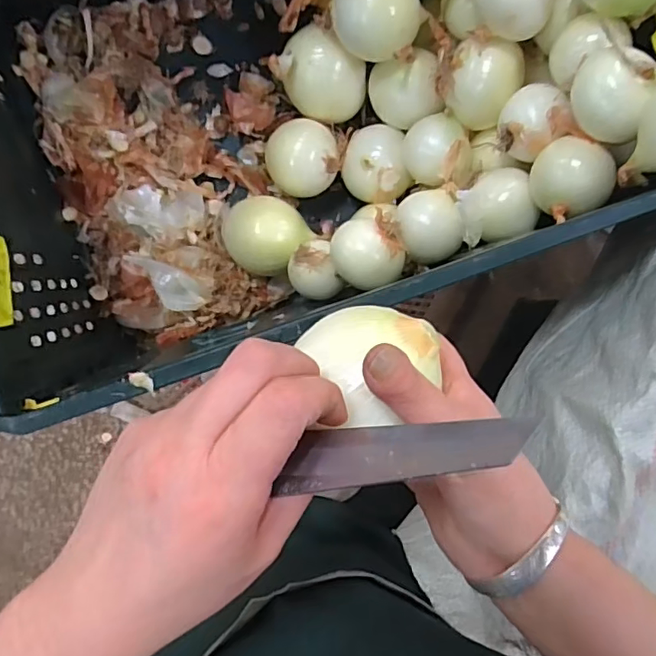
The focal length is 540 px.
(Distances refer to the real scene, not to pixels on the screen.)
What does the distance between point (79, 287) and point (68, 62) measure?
0.805ft

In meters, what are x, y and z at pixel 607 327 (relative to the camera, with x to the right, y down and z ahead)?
(0.249, 0.000, 0.456)

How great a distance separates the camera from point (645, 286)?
43.5 cm

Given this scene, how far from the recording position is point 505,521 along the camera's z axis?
0.221 m

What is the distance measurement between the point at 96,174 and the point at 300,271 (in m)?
0.244

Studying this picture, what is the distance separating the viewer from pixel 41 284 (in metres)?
0.500

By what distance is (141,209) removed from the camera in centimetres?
59.6

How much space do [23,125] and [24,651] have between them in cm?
52.7

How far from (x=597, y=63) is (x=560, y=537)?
0.389m

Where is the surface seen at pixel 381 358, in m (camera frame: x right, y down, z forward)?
(0.022, 0.012, 0.212)

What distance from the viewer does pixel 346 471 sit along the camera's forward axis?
18.4 cm

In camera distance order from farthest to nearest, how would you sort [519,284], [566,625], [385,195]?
1. [519,284]
2. [385,195]
3. [566,625]

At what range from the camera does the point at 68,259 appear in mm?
579

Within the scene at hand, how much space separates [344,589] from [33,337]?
12.54 inches

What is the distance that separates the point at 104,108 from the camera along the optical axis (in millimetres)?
601

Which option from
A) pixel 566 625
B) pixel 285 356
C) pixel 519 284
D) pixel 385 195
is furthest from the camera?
pixel 519 284

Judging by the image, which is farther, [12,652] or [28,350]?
[28,350]

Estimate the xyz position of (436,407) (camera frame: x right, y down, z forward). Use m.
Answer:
(0.045, 0.033, 0.218)

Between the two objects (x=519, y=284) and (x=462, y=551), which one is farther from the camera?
(x=519, y=284)

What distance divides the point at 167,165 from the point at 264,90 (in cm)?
14.1

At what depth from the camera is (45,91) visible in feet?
1.954

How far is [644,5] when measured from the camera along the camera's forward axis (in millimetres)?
416

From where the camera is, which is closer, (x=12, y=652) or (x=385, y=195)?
(x=12, y=652)
